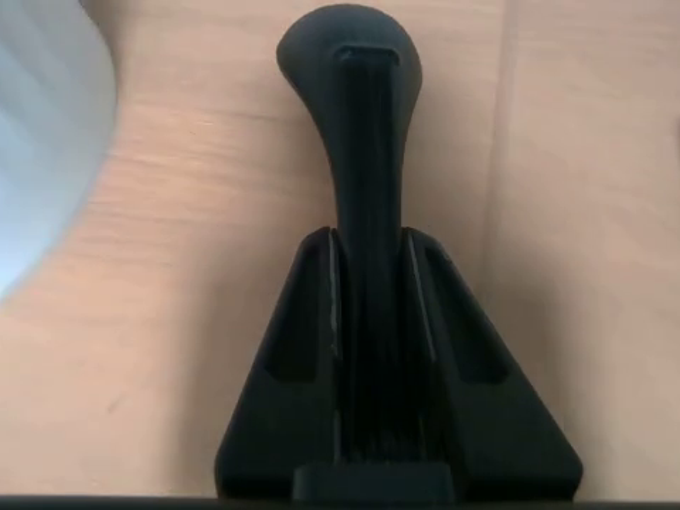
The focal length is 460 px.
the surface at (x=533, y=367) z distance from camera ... 126 millimetres
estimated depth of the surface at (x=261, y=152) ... 158 millimetres
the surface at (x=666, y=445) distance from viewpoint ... 115 millimetres
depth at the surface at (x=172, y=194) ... 153 millimetres
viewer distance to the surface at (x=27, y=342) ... 134 millimetres
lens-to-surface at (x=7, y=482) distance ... 120 millimetres
